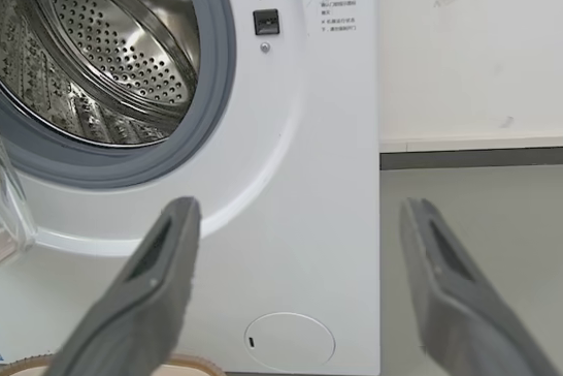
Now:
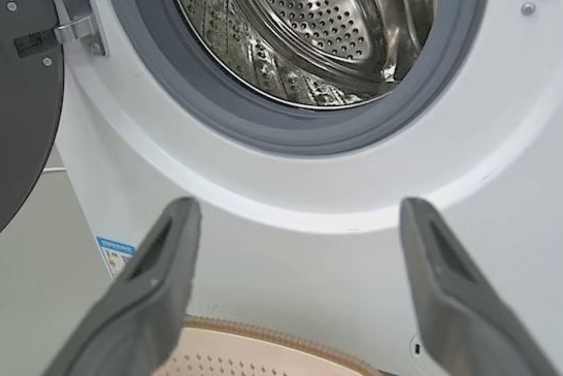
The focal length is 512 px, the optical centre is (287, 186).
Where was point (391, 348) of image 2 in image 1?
[228, 348]
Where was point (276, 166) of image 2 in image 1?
[97, 201]
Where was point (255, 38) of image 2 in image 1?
[78, 93]
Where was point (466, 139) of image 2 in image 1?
[246, 154]
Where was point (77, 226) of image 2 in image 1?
out of view
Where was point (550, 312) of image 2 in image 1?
[341, 284]
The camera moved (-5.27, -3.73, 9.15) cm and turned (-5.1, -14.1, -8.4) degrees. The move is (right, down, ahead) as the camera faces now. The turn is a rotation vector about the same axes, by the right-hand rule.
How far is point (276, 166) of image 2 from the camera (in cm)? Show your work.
Same point in image 1: (97, 201)
Lens distortion: small
Corrected for the turn = (97, 201) rotated by (5.1, 14.1, 8.4) degrees = (233, 138)
Parallax in x = 233 - 276 = -43 px
Pixels from centre = 233 - 287 = -54 px
Depth = (focal length * move right - pixels from centre * move ahead) / parallax = (512 * (-5.27) - (-54) * 9.15) / (-43) = (-2698.24 - (-494.1)) / (-43) = -2204.14 / (-43) = 51.3 cm
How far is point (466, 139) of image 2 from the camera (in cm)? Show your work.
Same point in image 1: (246, 154)
Lens distortion: small
Corrected for the turn = (246, 154) rotated by (5.1, 14.1, 8.4) degrees = (381, 111)
Parallax in x = 381 - 466 = -85 px
Pixels from centre = 381 - 287 = 94 px
Depth = (focal length * move right - pixels from centre * move ahead) / parallax = (512 * (-5.27) - 94 * 9.15) / (-85) = (-2698.24 - 860.1) / (-85) = -3558.34 / (-85) = 41.9 cm
